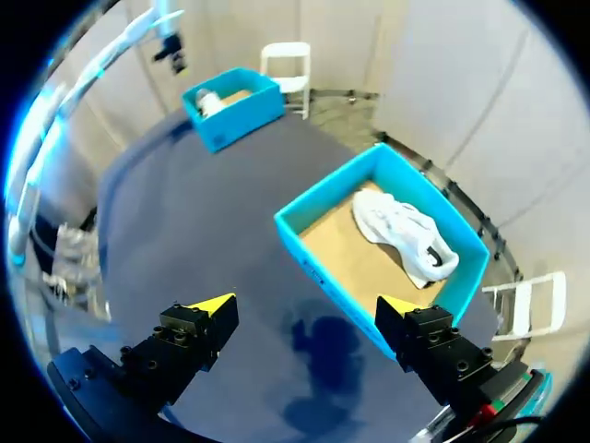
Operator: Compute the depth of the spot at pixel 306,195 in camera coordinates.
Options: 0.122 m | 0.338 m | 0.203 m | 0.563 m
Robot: 0.338 m
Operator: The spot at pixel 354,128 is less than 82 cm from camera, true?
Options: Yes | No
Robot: No
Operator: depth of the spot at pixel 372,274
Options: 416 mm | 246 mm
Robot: 416 mm
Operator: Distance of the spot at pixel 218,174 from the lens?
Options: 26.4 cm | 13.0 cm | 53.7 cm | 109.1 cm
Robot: 53.7 cm
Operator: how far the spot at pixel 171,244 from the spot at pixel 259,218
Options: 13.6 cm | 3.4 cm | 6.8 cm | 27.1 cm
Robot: 27.1 cm
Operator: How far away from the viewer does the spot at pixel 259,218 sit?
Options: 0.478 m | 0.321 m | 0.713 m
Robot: 0.478 m
